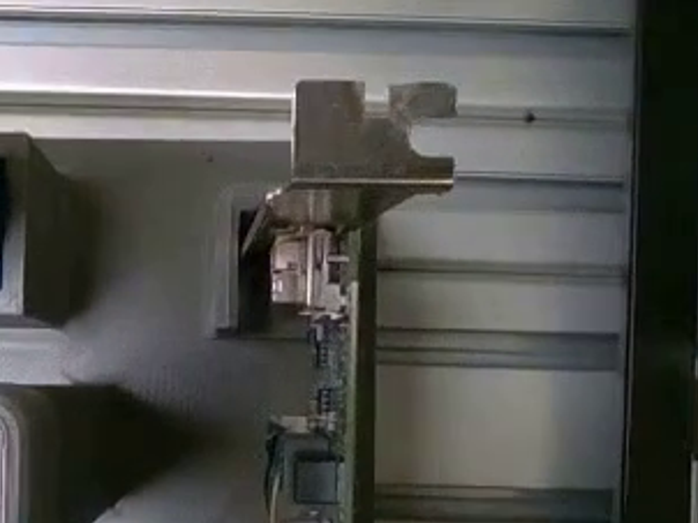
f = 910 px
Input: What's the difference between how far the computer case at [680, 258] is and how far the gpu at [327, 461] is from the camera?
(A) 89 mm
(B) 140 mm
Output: A
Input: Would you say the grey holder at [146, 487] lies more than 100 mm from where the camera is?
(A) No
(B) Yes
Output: B
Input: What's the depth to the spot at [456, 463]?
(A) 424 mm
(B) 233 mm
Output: B
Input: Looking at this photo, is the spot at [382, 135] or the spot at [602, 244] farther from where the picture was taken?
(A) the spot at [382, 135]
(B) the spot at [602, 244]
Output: B
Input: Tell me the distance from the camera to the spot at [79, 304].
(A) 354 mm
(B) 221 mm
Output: B
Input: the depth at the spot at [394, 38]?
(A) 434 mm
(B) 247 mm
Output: B
